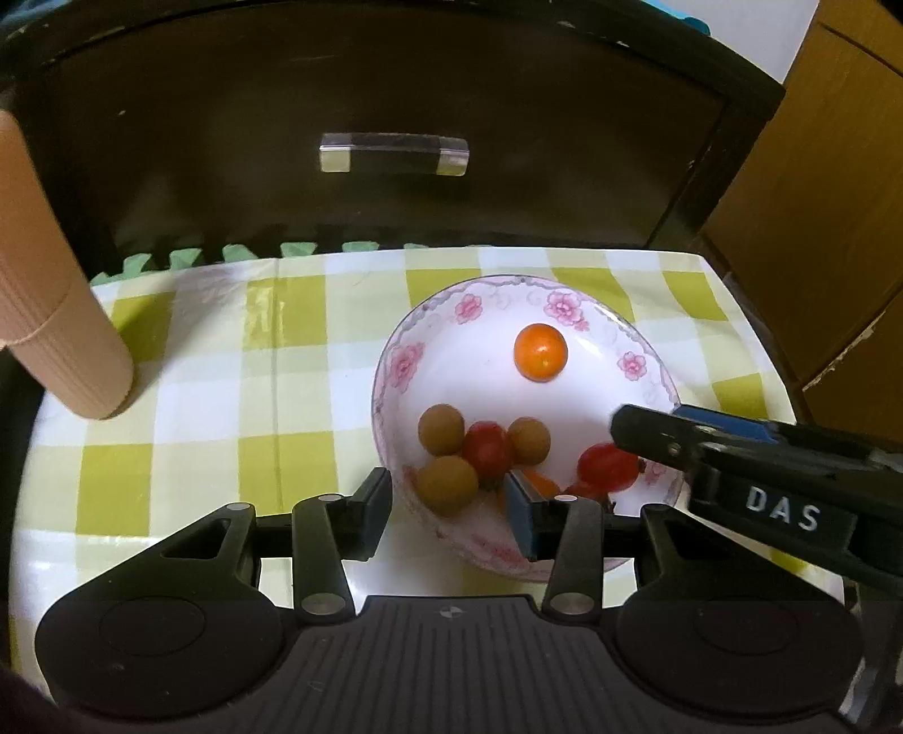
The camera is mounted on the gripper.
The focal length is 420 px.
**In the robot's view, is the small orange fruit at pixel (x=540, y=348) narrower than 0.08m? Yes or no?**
yes

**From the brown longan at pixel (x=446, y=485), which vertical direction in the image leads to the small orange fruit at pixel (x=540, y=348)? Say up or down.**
up

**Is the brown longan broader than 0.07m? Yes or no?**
no

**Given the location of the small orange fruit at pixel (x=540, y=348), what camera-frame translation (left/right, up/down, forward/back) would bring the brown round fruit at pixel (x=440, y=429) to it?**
right 0.058m, up 0.043m, forward 0.035m

